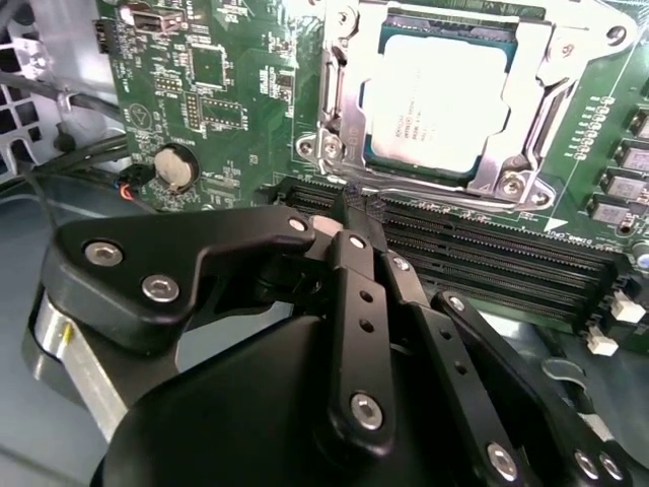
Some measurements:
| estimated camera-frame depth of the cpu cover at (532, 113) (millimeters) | 132 |
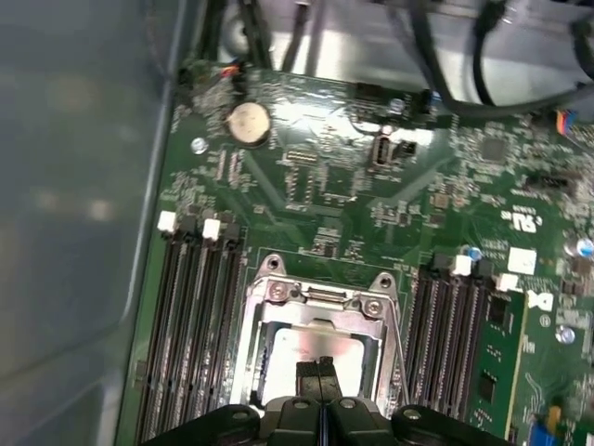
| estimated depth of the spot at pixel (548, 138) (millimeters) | 184 |
